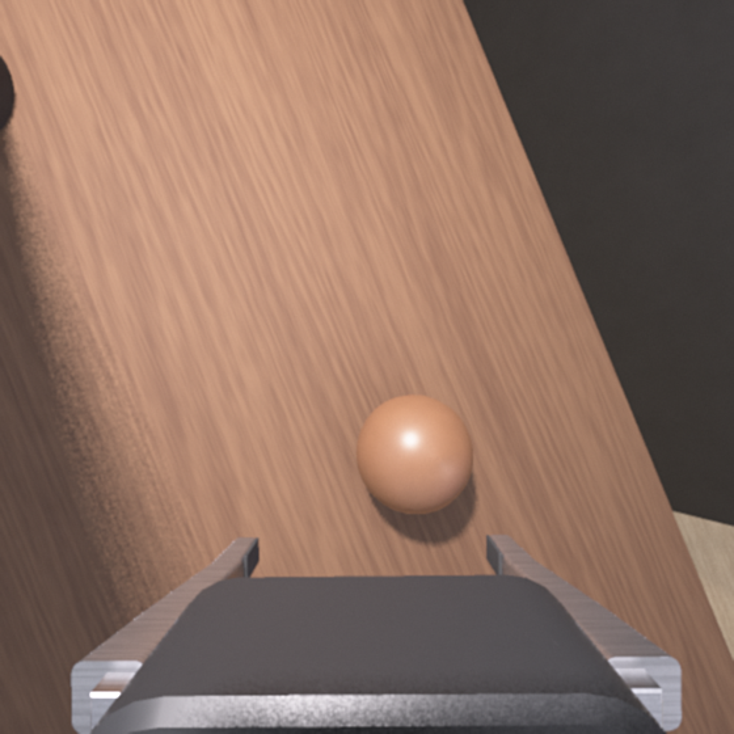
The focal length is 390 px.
**Question:** Can you see whether the spot at pixel x=16, y=8 or the ball located at x=414, y=454 is farther from the camera?
(a) the ball located at x=414, y=454
(b) the spot at pixel x=16, y=8
**Answer:** b

**Question:** So which is further, the spot at pixel x=17, y=101 or the spot at pixel x=573, y=296?
(a) the spot at pixel x=573, y=296
(b) the spot at pixel x=17, y=101
**Answer:** a

**Question:** The spot at pixel x=123, y=58 vs the spot at pixel x=58, y=610: is the first one nearer the camera?
(a) No
(b) Yes
**Answer:** a

